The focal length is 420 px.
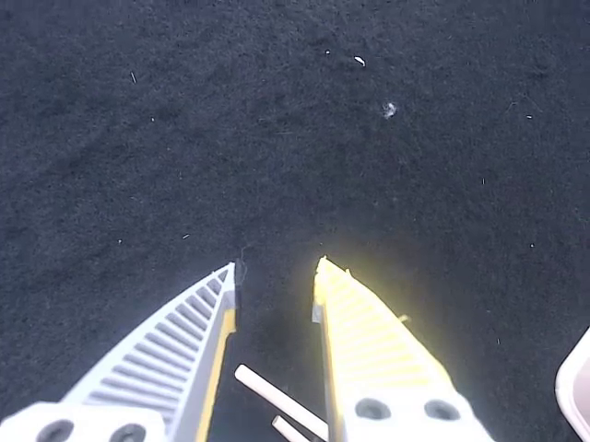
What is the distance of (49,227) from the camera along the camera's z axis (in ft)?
0.56

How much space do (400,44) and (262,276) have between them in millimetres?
163

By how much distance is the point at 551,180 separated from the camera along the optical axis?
254 mm

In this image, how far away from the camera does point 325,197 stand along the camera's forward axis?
210 millimetres

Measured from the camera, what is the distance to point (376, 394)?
8.1cm

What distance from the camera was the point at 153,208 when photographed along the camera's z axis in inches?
7.30

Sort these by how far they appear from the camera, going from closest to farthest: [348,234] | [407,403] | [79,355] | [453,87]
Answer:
1. [407,403]
2. [79,355]
3. [348,234]
4. [453,87]

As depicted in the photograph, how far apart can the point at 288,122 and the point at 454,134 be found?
10.0 cm

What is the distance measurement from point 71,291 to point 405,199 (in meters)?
0.16

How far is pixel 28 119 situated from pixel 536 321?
10.51 inches

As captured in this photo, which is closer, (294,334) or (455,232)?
(294,334)

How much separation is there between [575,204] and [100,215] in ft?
0.87

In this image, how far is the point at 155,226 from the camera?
18.3cm

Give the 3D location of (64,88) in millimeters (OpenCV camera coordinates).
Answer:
(-99, -57, 189)

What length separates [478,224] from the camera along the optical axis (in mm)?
231

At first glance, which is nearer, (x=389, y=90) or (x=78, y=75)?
(x=78, y=75)

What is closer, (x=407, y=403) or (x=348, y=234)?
(x=407, y=403)

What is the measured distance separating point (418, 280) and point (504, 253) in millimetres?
57

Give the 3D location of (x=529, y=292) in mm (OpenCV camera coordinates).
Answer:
(133, 42, 228)

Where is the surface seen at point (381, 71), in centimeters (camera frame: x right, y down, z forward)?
(5.5, -8.3, 24.1)

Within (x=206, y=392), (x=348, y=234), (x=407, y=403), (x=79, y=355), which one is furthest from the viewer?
(x=348, y=234)

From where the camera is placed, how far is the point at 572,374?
21.9 centimetres

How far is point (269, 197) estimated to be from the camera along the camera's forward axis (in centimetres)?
20.1
